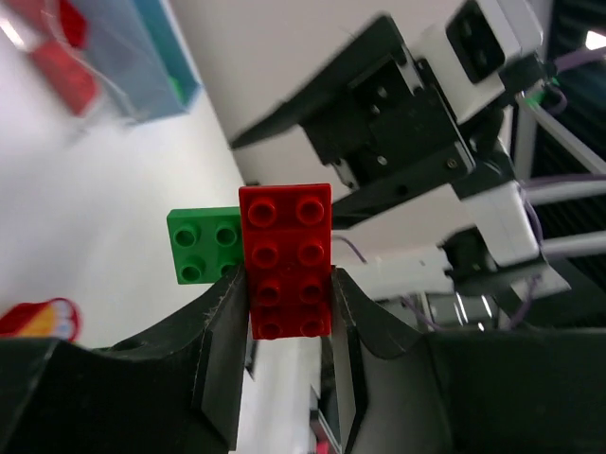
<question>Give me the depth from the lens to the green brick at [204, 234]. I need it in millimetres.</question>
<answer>Somewhere near 148mm.</answer>
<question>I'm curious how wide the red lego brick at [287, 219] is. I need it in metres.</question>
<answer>roughly 0.032m</answer>
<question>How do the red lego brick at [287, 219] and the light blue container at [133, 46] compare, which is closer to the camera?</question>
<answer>The red lego brick, it seems.</answer>
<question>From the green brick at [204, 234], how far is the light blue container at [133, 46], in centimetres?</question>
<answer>Just about 32.4cm.</answer>
